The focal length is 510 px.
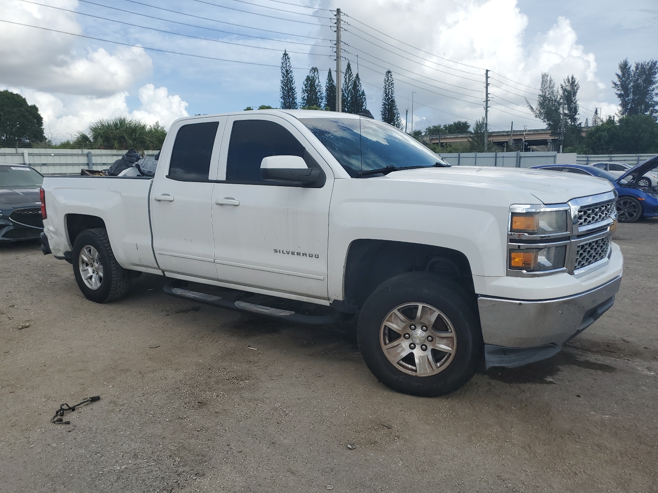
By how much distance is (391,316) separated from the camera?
11.3 feet

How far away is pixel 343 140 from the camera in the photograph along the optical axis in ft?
13.3

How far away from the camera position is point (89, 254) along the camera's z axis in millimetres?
5734

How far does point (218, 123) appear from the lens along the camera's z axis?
4.57 meters

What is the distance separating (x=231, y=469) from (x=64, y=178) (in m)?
4.56

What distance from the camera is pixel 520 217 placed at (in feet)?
9.69

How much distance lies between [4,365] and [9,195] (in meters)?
6.36

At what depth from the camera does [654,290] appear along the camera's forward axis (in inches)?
243

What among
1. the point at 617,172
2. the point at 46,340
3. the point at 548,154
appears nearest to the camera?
the point at 46,340

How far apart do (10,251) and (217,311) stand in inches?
234

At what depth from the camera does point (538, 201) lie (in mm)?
2982

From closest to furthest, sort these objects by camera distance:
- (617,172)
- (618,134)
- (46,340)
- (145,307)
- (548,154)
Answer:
(46,340), (145,307), (617,172), (548,154), (618,134)

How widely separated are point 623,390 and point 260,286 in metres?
2.77

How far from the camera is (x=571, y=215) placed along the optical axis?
3059 millimetres

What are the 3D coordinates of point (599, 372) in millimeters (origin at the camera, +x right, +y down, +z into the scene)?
(2039, 952, 3863)

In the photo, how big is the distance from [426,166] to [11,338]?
413 cm

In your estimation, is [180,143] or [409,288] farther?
[180,143]

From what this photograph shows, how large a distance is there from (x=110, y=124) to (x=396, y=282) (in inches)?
1093

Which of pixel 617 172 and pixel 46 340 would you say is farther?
pixel 617 172

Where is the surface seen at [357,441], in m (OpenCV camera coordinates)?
(0.17, 1.13, 2.96)

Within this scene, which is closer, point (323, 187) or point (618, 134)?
point (323, 187)

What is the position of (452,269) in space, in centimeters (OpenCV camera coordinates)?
(87, 16, 363)

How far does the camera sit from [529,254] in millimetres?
2969
